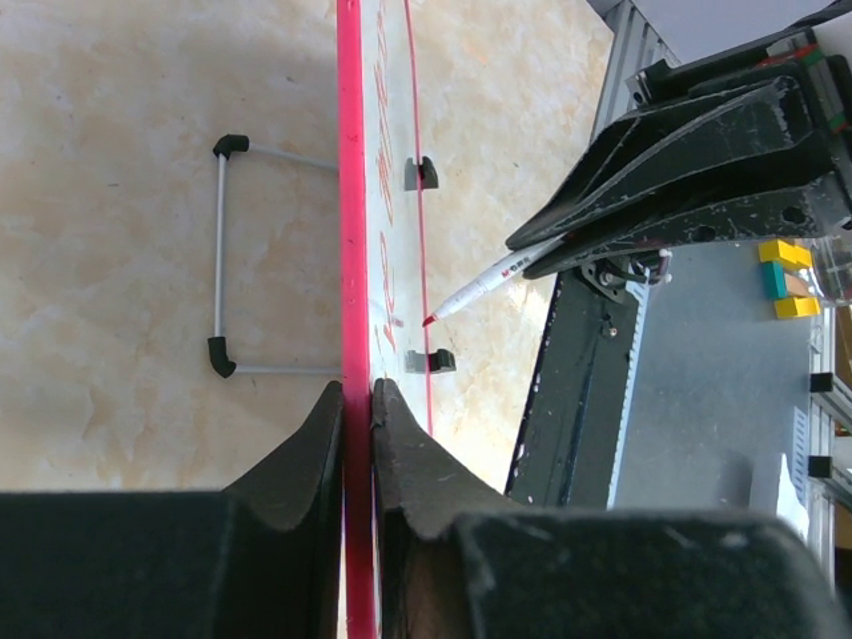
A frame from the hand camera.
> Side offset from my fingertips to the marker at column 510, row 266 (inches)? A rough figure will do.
Right: 3 in
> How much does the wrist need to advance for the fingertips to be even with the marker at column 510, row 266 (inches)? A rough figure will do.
~4 in
